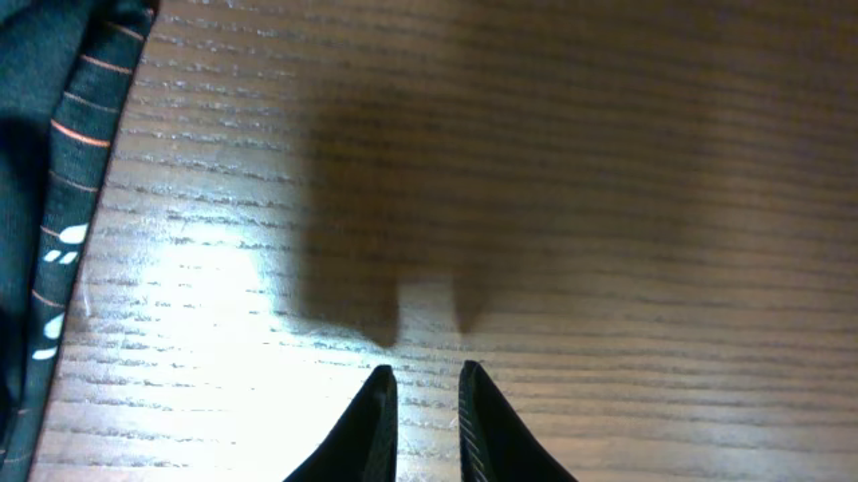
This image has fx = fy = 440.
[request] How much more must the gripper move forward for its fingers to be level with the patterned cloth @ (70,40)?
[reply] Something like 1.6 centimetres.
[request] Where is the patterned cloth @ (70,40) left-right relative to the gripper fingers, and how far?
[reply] That's 6.6 centimetres to the left.
